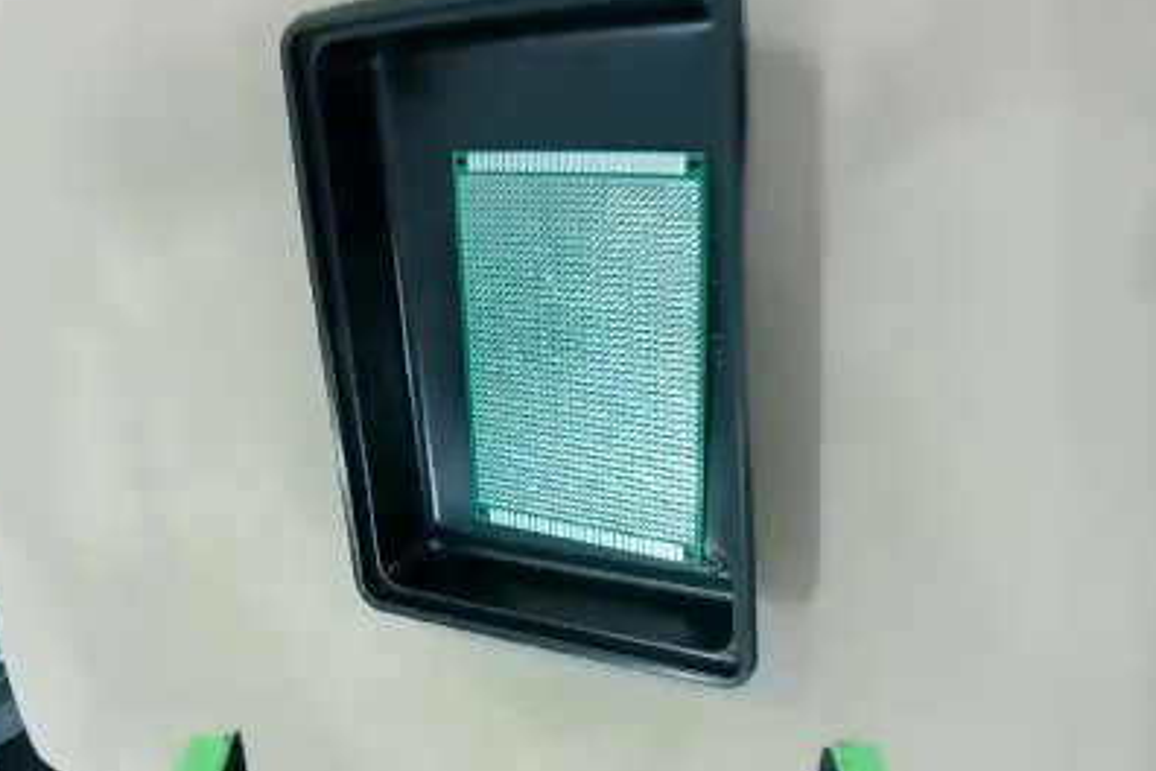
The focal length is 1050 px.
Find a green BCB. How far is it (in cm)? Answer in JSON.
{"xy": [582, 354], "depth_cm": 30.3}
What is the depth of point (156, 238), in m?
0.38
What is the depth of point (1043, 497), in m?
0.25
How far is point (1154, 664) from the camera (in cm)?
24.4
